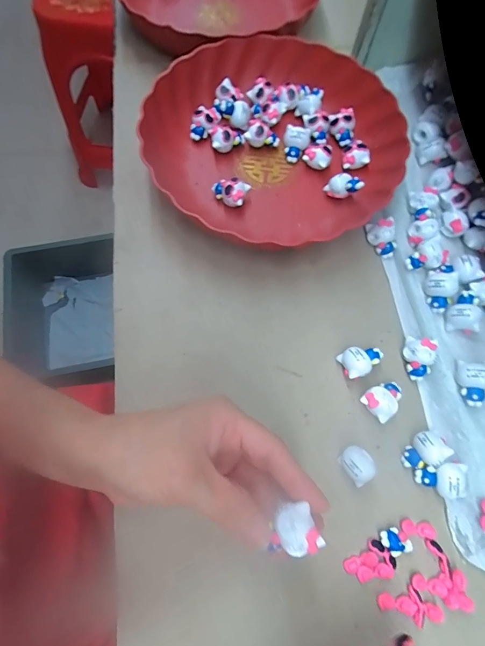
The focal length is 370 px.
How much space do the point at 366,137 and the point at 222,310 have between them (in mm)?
241

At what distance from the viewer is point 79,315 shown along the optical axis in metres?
1.079

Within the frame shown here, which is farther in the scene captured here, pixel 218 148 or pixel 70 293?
pixel 70 293

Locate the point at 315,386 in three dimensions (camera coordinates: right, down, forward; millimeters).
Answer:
(62, 53, 308)

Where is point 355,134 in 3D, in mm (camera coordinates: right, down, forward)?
(121, -202, 393)

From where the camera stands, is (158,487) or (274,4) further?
(274,4)

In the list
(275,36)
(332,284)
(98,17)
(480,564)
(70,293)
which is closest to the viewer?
(480,564)

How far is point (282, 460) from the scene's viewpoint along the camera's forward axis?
20.7 centimetres

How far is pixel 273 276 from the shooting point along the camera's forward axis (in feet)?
1.111

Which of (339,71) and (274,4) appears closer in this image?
(339,71)

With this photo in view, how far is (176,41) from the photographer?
0.387m

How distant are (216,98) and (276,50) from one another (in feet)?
0.277

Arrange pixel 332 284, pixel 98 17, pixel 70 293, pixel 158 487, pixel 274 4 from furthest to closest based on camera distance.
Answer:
pixel 70 293 → pixel 98 17 → pixel 274 4 → pixel 332 284 → pixel 158 487

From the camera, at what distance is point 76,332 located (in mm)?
1071

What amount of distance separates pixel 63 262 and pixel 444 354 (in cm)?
100.2

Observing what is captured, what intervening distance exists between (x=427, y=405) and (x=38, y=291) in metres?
1.072

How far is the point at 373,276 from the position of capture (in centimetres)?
34.9

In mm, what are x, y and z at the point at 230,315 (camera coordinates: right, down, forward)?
(-10, -6, 326)

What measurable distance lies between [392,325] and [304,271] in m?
0.093

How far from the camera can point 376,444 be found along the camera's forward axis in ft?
0.962

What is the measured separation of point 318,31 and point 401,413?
0.466 m

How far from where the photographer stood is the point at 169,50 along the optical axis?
1.322 ft

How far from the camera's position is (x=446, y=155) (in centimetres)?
35.8
